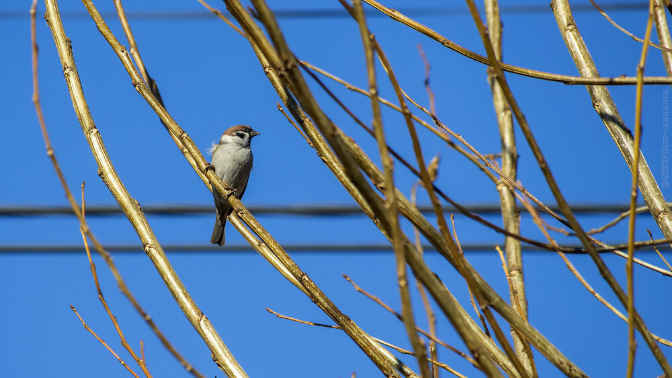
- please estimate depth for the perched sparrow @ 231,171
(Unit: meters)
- Approx. 1.025 m.
